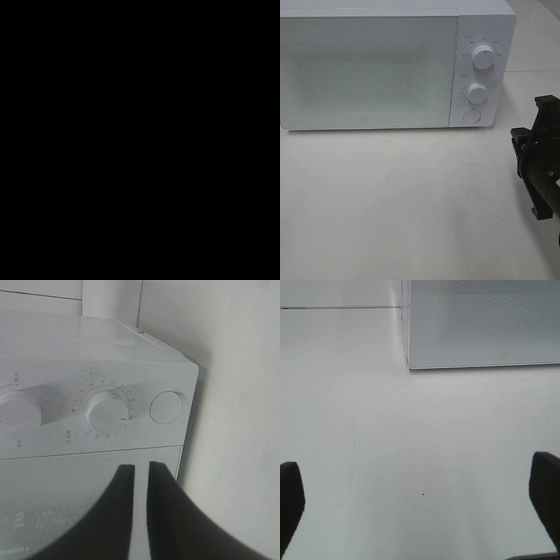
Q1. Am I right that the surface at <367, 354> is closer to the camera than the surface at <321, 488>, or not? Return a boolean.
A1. False

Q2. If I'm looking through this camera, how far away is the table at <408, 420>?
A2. 463 millimeters

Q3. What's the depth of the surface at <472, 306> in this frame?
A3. 436 millimeters

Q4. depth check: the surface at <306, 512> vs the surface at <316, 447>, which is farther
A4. The surface at <316, 447>

